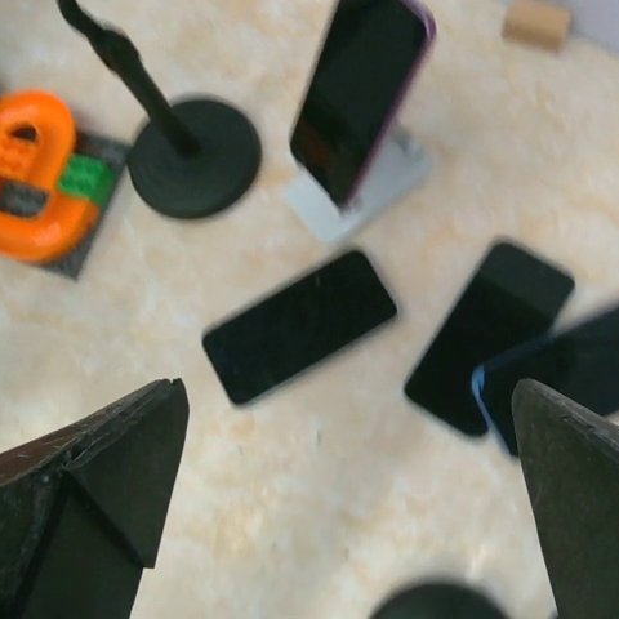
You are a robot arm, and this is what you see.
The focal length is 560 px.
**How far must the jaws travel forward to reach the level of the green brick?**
29.2 cm forward.

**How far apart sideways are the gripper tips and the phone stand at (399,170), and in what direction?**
For the phone stand at (399,170): 3.6 cm to the right.

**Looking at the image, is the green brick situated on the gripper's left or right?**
The green brick? left.

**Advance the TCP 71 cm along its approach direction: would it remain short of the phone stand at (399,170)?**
No

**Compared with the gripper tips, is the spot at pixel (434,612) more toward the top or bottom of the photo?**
The spot at pixel (434,612) is closer to the bottom edge than the gripper tips.

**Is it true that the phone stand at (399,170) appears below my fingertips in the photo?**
No.

